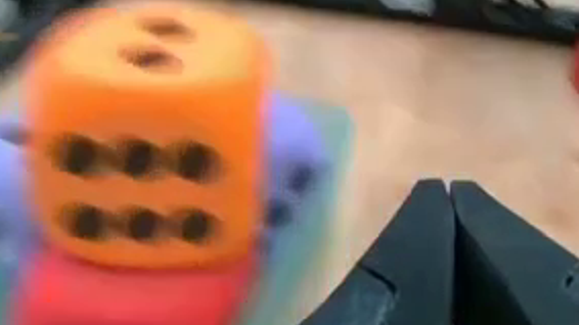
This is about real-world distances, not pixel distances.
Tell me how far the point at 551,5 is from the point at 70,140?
618mm

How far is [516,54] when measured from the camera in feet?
2.10

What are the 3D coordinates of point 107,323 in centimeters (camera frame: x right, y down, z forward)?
(-6.4, 5.7, 25.6)

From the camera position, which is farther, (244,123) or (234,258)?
(234,258)

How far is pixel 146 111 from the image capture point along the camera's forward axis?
0.744 feet

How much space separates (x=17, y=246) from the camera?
332mm

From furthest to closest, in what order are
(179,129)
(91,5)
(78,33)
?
1. (91,5)
2. (78,33)
3. (179,129)

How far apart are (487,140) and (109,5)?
0.40 meters

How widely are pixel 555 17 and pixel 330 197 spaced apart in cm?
38.8

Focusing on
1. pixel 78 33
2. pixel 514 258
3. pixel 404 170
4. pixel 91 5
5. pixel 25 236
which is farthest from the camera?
pixel 91 5

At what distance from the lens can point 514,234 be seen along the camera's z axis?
0.268 ft

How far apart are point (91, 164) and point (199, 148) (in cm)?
4.1

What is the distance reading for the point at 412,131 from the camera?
20.20 inches

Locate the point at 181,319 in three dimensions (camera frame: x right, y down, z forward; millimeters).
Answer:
(-37, 56, 253)

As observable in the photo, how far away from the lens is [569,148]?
0.51 meters

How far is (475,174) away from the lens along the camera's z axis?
47.0 cm

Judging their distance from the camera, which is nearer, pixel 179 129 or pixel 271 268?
pixel 179 129

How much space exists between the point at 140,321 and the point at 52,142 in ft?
0.23

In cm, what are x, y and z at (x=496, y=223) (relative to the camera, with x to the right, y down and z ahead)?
(2.7, 0.8, 8.6)

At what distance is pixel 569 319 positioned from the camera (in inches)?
2.40

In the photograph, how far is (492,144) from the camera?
0.50 metres

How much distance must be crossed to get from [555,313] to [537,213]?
0.40 m

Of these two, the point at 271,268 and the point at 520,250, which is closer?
the point at 520,250
